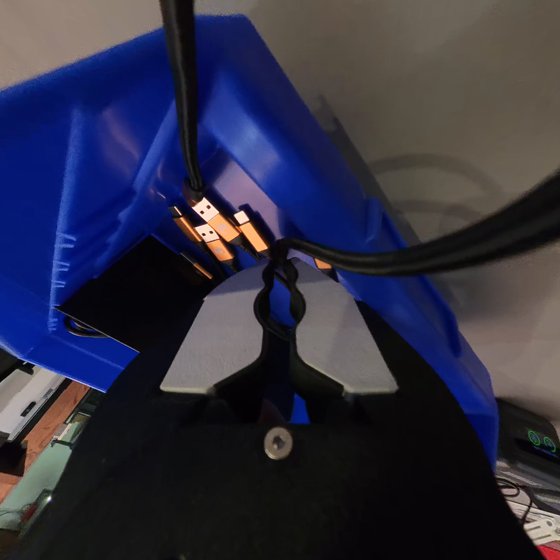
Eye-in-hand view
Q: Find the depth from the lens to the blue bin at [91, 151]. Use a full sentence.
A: The blue bin at [91, 151] lies at roughly 57 millimetres from the camera.
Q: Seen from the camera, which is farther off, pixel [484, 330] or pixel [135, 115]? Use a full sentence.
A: Of pixel [484, 330] and pixel [135, 115], the camera is farther from pixel [484, 330].
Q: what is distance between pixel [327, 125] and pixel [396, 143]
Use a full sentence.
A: Pixel [396, 143] lies at a distance from pixel [327, 125] of about 28 millimetres.
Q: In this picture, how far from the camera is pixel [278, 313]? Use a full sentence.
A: Pixel [278, 313] has a depth from the camera of 220 millimetres.
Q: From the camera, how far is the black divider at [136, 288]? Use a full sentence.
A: The picture puts the black divider at [136, 288] at a depth of 172 millimetres.
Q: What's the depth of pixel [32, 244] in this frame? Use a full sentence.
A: From where the picture was taken, pixel [32, 244] is about 80 millimetres away.
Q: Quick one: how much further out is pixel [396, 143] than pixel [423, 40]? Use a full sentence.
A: The additional distance from the camera to pixel [396, 143], beyond pixel [423, 40], is 22 millimetres.
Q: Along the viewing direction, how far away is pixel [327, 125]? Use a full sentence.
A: Pixel [327, 125] is at a depth of 95 millimetres.
